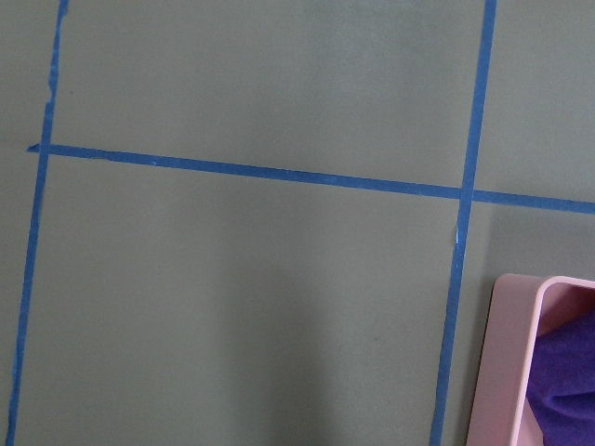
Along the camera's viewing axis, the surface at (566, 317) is 36 cm out.
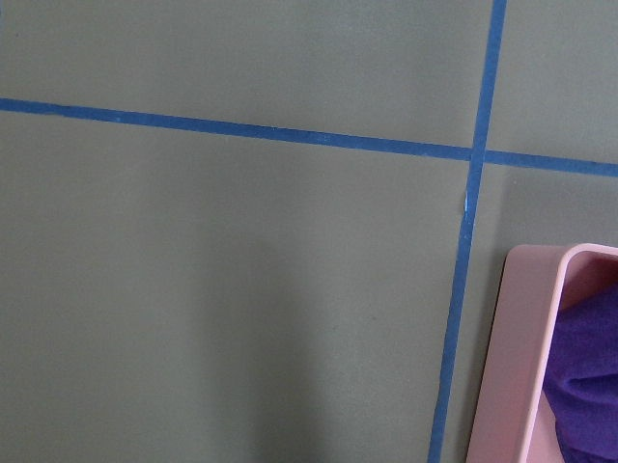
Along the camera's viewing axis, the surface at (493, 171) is 35 cm out.
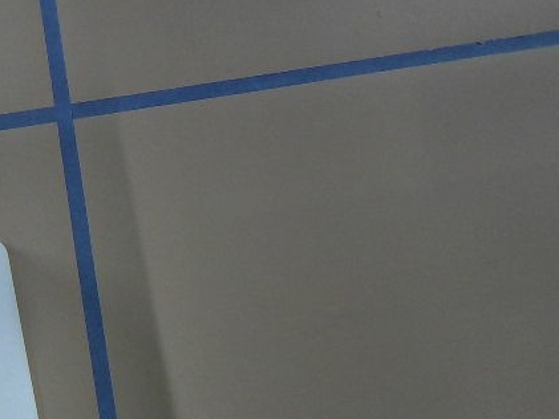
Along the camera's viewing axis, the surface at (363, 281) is 38 cm out.
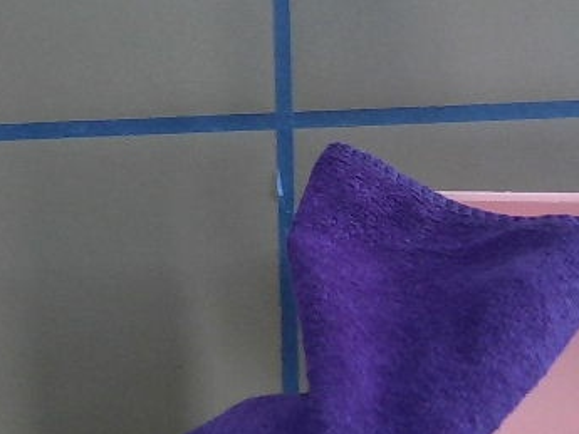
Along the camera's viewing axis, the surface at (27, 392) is 44 cm out.
